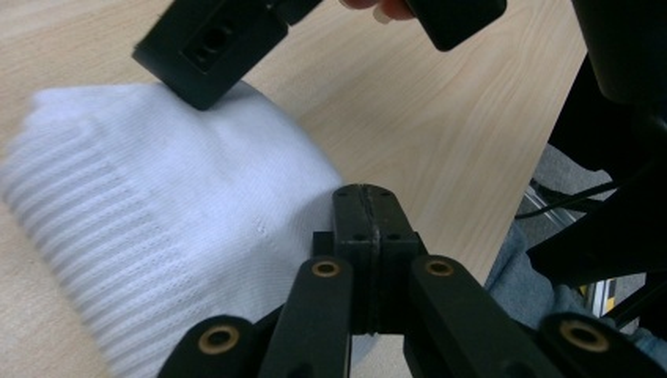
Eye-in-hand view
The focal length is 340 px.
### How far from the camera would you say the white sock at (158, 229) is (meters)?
Approximately 0.084 m

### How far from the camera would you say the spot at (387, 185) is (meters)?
Approximately 0.154 m

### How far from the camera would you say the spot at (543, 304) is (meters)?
Approximately 0.229 m

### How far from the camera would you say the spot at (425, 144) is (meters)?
Approximately 0.174 m

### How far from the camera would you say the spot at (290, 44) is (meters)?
Approximately 0.162 m

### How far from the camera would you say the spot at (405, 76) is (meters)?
Approximately 0.188 m

